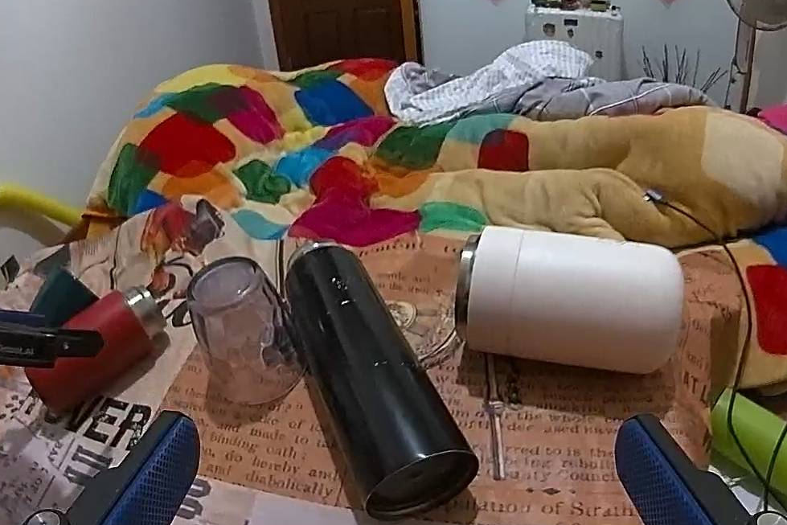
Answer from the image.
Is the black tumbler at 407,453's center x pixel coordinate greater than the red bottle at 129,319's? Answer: yes
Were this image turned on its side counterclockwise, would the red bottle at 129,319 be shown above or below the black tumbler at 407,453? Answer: below
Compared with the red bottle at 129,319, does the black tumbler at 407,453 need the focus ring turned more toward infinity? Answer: no
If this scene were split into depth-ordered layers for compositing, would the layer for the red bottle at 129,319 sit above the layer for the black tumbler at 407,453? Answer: no
